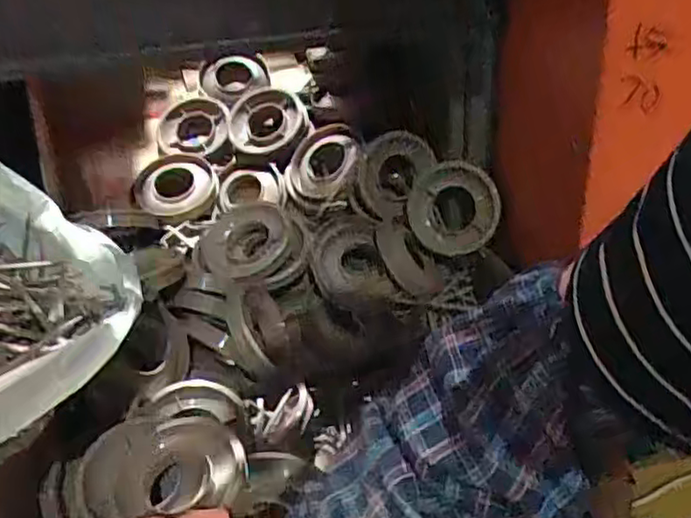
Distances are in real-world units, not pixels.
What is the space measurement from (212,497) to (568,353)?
17.73 inches

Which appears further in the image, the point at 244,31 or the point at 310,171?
the point at 310,171

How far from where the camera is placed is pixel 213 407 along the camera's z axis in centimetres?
76.9

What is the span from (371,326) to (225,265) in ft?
0.725

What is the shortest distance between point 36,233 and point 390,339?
484 mm

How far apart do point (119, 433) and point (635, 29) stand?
62.8cm

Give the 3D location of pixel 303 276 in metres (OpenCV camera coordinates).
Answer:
(-0.059, 0.024, 0.925)

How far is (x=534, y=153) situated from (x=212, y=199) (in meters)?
0.500

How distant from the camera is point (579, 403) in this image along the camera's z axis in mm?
292

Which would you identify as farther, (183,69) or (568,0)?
(183,69)

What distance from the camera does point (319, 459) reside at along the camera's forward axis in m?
0.794

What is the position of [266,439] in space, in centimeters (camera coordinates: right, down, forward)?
(-9.4, 21.4, 78.3)

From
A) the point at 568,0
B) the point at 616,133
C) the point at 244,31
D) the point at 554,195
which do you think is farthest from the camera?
the point at 554,195

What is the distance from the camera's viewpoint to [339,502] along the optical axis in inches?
14.44

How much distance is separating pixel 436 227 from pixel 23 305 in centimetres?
54.2

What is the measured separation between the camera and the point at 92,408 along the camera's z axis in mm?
744

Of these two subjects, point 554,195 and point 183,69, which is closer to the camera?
point 554,195

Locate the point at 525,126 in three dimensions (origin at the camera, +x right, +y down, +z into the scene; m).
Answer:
(0.255, -0.188, 0.939)

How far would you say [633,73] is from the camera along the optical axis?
0.606 metres

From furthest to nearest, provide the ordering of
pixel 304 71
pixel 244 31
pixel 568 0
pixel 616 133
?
pixel 304 71, pixel 568 0, pixel 244 31, pixel 616 133

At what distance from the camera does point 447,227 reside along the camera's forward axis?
0.941 metres

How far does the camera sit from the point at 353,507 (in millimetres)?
363

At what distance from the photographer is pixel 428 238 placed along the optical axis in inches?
37.32
